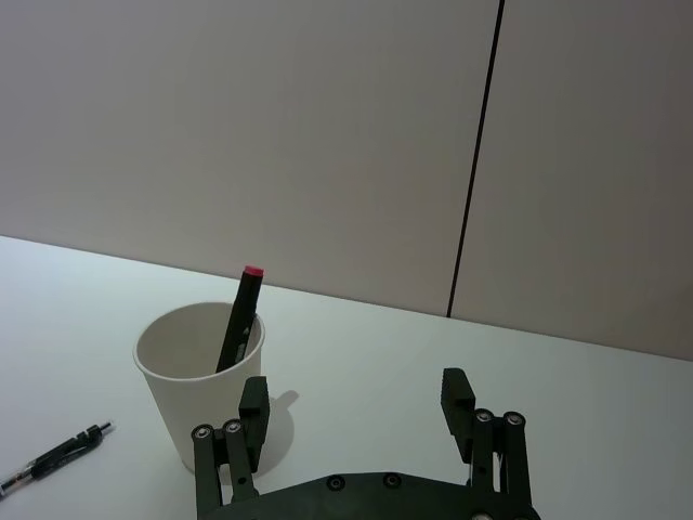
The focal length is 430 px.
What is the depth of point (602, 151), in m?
0.383
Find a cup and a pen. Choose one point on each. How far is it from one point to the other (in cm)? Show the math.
Cup: at (177, 351), depth: about 32.8 cm
Pen: at (88, 439), depth: about 34.6 cm
Difference across the image: about 11.1 cm
Depth difference = 34.6 - 32.8 = 1.8 cm
Distance = sqrt(difference across the image^2 + depth difference^2) = sqrt(11.1^2 + 1.8^2) = 11.2 cm
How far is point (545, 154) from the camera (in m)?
0.400
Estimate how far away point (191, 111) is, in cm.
47.9
